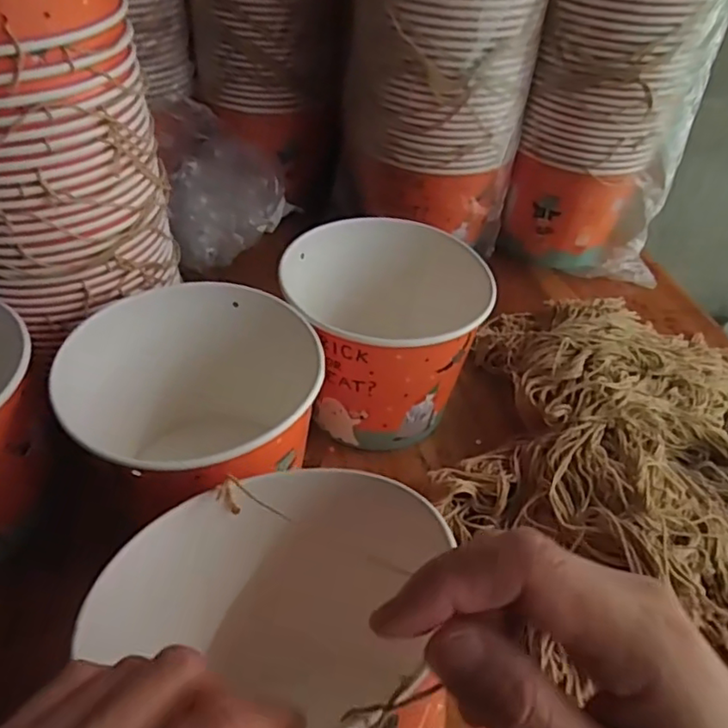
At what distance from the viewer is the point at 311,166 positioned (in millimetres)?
713

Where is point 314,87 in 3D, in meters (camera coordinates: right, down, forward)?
(-0.053, -0.298, 0.656)

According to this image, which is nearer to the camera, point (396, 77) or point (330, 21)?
point (396, 77)

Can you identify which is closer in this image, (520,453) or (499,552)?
(499,552)

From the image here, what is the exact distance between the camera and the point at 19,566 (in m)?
0.41

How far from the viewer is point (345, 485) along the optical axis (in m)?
0.33

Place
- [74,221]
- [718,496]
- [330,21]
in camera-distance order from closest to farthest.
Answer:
[74,221] < [718,496] < [330,21]

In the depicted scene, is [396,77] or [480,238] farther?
[480,238]

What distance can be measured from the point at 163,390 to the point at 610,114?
1.573 ft

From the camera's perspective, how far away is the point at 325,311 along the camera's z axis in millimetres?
528

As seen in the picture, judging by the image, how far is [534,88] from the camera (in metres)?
0.59

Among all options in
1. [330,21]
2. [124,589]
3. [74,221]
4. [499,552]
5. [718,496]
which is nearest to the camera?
[499,552]

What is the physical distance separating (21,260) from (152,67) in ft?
1.05

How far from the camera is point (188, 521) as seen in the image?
0.32 meters

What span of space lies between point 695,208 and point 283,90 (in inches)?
30.76

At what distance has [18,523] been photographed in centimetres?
40.9

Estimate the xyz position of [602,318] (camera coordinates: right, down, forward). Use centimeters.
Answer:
(21.5, -4.1, 54.9)

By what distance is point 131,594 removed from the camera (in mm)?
298

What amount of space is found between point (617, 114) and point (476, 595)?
55.8 cm

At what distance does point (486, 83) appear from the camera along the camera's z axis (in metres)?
0.54

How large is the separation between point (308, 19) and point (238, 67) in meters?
0.09

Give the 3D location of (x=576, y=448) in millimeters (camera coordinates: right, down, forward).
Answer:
(156, 62, 449)

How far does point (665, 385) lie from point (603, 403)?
96mm
